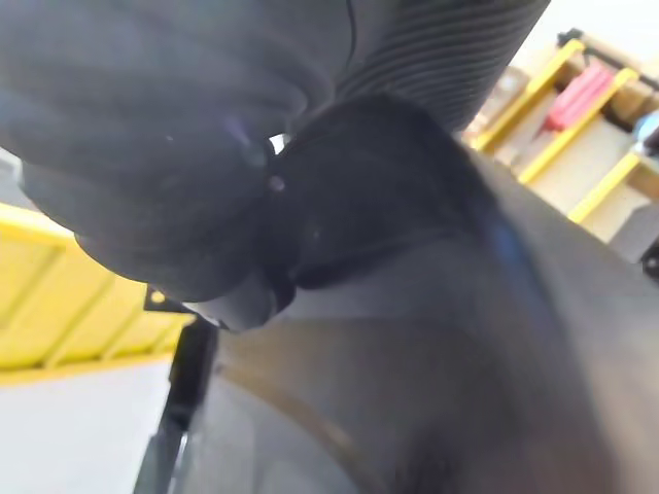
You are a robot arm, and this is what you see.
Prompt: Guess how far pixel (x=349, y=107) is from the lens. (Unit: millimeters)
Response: The camera is 100mm from pixel (x=349, y=107).

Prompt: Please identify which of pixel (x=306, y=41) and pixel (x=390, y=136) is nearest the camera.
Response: Pixel (x=306, y=41) is in front.

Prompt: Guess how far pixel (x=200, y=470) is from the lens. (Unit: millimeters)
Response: 134mm.

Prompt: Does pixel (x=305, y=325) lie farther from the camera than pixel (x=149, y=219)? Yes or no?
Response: Yes

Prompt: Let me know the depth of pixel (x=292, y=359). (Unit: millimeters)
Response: Roughly 144mm.

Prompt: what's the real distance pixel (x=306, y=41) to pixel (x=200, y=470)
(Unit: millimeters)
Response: I get 158mm.

